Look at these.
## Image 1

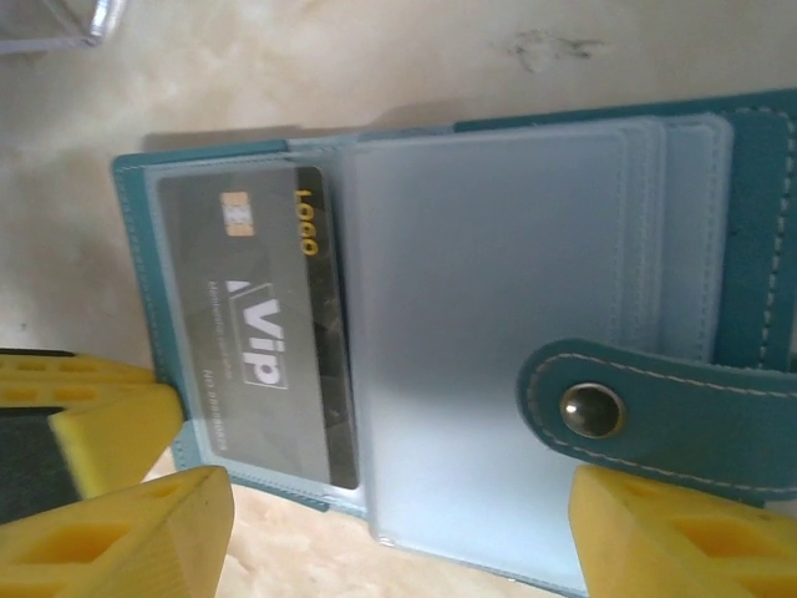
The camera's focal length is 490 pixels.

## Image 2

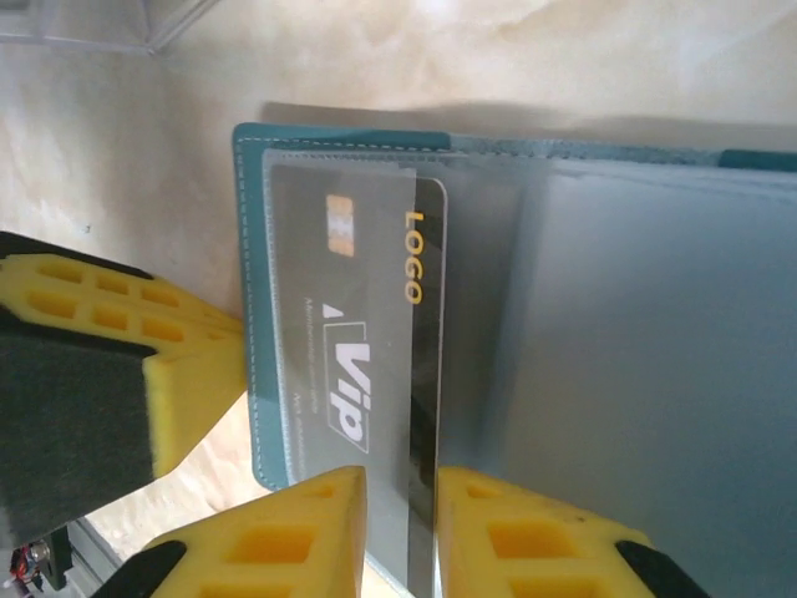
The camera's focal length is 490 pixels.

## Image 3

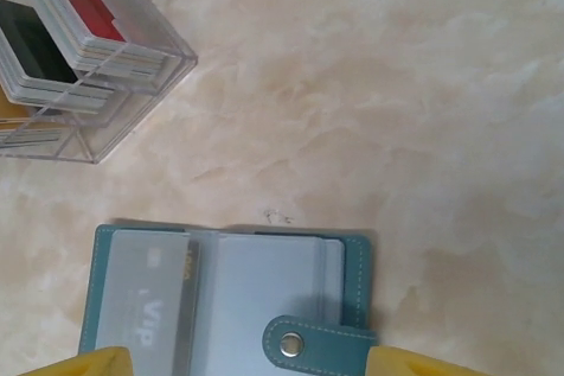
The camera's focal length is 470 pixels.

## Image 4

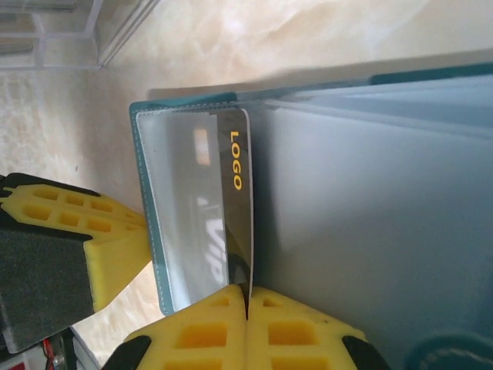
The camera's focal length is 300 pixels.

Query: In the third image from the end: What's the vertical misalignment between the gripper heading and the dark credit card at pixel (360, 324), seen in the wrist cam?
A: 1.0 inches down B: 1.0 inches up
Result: B
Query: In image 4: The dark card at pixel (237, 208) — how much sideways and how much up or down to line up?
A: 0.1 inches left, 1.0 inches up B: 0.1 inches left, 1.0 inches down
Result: A
